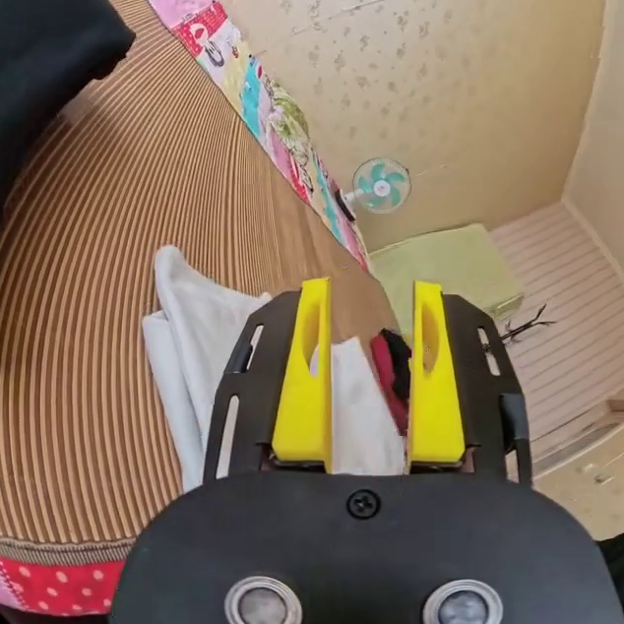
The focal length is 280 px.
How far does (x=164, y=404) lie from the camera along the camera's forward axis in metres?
0.28

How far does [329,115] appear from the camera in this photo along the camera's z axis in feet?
5.31

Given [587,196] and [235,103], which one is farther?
[587,196]

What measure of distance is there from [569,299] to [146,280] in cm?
381.4

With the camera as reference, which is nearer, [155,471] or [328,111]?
[155,471]

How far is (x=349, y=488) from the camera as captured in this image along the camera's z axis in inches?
2.04

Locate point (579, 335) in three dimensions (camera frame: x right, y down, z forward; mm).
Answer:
(3038, 351, 2210)

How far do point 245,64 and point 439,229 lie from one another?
103.58 inches

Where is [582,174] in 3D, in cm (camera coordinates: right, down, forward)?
(316.1, -164.1, 197.3)

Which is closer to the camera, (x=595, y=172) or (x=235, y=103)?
(x=235, y=103)

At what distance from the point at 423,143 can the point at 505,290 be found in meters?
1.82

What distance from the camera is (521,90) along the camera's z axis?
135.0 cm

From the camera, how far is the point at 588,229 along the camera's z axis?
226.8 cm

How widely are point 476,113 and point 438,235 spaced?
59.11 inches

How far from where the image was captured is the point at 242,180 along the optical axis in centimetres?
70.4

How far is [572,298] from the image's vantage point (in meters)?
2.32

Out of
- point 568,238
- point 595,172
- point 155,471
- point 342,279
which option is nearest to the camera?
point 155,471

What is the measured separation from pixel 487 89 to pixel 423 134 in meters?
0.67

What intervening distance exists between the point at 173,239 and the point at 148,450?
0.30m

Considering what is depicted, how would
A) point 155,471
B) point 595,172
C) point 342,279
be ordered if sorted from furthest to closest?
point 595,172 > point 342,279 > point 155,471

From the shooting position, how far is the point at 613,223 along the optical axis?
5.884ft

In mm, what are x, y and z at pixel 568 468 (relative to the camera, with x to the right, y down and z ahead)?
(1790, 1254, 1271)

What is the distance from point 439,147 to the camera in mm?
1900
